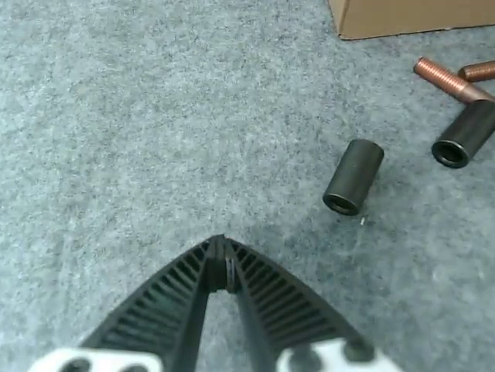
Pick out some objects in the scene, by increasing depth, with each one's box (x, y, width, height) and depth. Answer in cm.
black metal cylinder: [323, 140, 61, 75]; 16.1 cm
black metal cylinder: [432, 100, 63, 68]; 16.6 cm
copper threaded rod: [458, 61, 37, 21]; 19.2 cm
copper threaded rod: [414, 57, 81, 46]; 19.3 cm
brown cardboard box: [329, 0, 166, 40]; 20.0 cm

